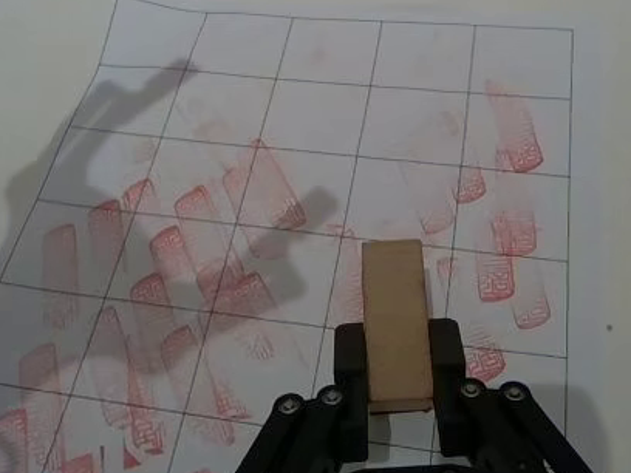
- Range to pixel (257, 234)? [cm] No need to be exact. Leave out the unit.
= 23
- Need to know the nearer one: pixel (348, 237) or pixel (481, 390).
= pixel (481, 390)
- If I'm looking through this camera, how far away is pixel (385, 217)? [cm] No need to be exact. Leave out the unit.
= 22
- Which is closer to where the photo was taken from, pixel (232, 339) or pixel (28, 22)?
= pixel (232, 339)
